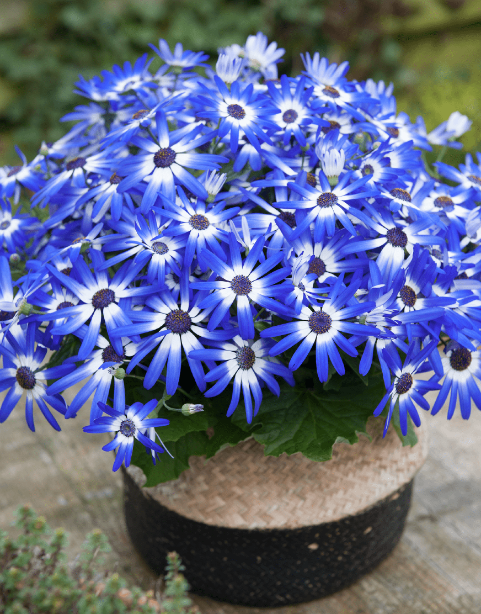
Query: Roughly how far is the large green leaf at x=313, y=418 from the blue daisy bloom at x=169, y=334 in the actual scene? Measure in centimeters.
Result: 11.1 centimeters
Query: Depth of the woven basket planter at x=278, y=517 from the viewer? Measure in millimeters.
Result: 559 millimeters
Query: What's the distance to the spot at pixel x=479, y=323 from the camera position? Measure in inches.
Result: 19.2 inches
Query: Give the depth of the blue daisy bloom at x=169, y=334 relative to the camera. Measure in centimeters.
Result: 47.2 centimeters
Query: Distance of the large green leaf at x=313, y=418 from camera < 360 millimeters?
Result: no
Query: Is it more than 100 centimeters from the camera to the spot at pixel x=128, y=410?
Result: no
